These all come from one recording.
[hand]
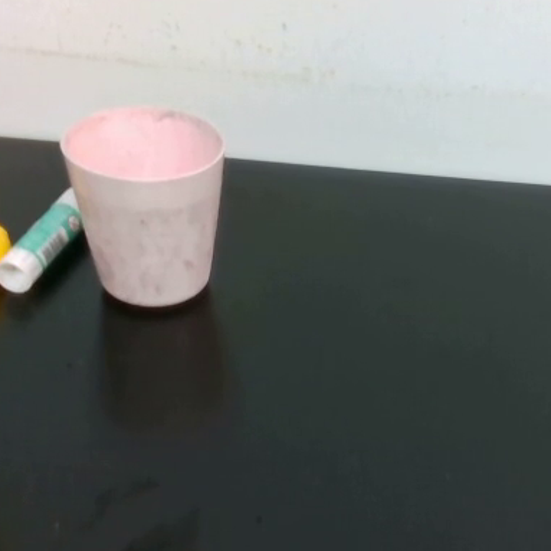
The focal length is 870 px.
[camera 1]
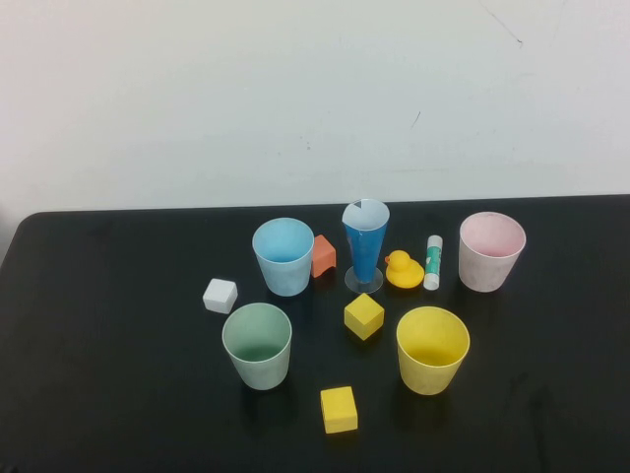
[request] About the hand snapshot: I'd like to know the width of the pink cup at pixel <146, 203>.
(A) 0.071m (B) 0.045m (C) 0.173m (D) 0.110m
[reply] A
